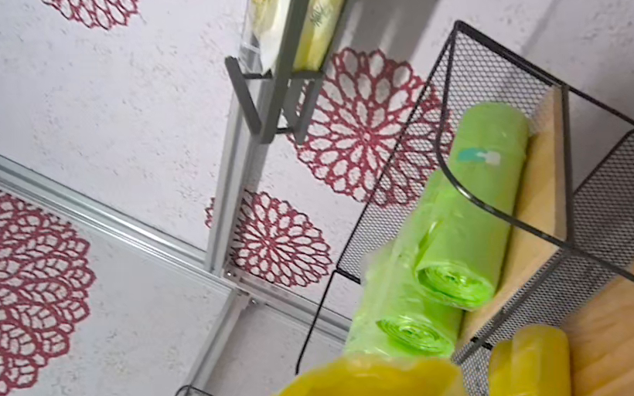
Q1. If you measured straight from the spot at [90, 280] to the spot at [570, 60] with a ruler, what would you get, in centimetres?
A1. 75.0 centimetres

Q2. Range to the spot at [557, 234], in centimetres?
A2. 26.8 centimetres

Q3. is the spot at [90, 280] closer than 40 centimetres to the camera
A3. no

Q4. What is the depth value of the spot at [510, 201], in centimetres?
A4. 32.7 centimetres

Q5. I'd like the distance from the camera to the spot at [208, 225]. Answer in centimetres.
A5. 85.7 centimetres

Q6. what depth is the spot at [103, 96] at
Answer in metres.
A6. 0.733 metres

